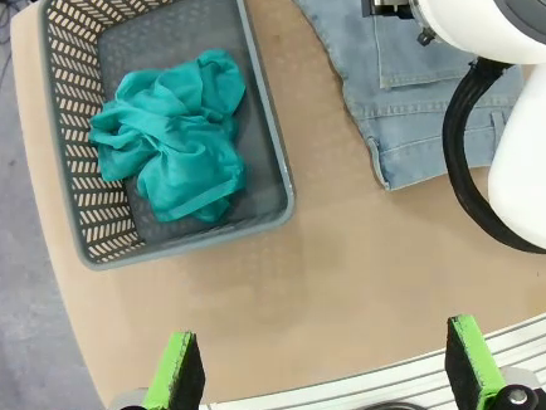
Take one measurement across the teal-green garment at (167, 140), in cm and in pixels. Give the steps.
Actual span ≈ 16.1 cm
Opposite edges: (167, 69), (167, 220)
Apparent span = 220 - 69 = 151 px
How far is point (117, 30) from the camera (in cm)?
52.6
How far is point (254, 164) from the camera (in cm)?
51.7
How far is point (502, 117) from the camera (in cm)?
46.6
